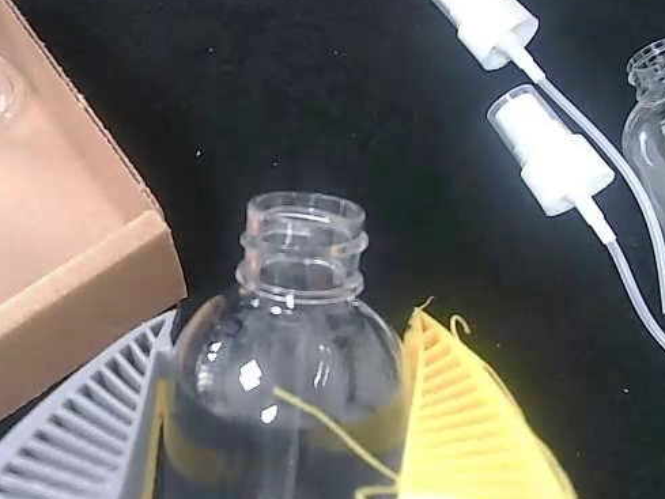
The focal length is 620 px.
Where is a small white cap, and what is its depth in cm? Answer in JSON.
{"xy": [563, 171], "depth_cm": 21.1}
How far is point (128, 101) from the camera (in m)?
0.25
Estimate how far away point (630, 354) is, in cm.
20.2
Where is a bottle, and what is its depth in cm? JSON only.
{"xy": [261, 480], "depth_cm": 10.3}
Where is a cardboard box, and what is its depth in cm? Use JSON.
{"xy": [31, 252], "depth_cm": 21.7}
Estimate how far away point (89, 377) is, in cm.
10.7
